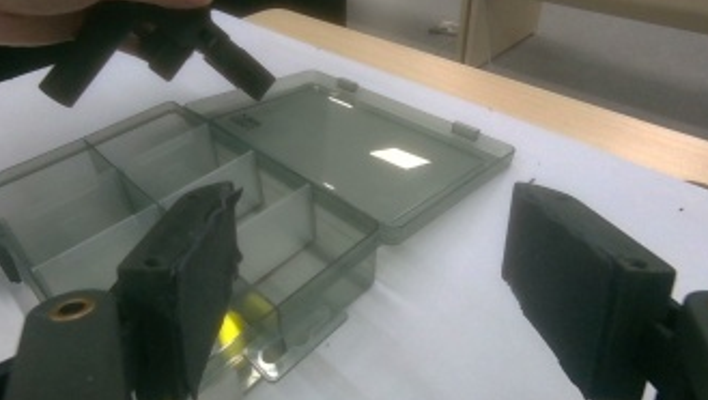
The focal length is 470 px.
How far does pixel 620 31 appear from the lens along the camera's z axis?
7.201 feet

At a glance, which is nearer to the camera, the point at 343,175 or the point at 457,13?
the point at 343,175

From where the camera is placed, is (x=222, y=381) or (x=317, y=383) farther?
(x=317, y=383)

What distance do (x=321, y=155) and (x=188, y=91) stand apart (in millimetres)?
168

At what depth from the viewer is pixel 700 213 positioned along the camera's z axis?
11.17 inches

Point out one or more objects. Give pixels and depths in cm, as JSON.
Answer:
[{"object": "box", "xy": [278, 222], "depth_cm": 24.3}]

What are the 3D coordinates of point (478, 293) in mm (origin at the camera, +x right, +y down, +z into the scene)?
(64, 48, 246)

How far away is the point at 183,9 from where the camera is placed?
268 millimetres

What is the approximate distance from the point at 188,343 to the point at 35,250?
0.234 m

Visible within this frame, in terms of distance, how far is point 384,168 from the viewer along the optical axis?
0.324 meters

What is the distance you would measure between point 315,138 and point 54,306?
29.6 cm

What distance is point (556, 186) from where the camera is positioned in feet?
1.007

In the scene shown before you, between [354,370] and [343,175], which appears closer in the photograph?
[354,370]

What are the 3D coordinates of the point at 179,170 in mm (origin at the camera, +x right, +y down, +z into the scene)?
(-113, -19, 298)

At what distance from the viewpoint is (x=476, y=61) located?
192.0 cm

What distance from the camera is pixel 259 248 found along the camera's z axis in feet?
0.785

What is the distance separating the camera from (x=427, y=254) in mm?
266

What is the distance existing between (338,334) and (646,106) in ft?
6.041
